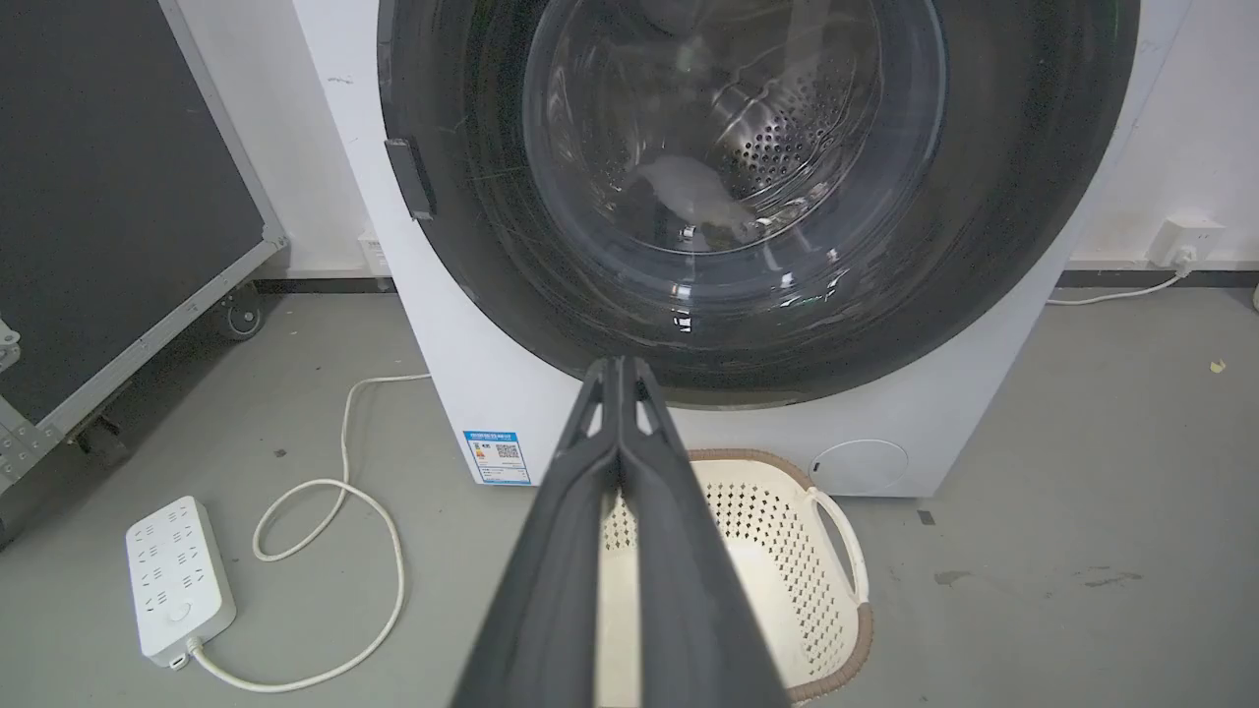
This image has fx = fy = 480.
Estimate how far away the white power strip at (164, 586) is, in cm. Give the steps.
True size ≈ 11.8 cm
Edges: (132, 597), (224, 569)
Size in the image = √((224 - 132)² + (597 - 569)²) = 96 px
Distance from the camera = focal length × true size / size in the image = 480 × 11.8 / 96 = 59.0 cm
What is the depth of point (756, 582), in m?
0.56
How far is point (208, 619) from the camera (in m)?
0.55
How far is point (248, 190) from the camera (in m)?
1.00
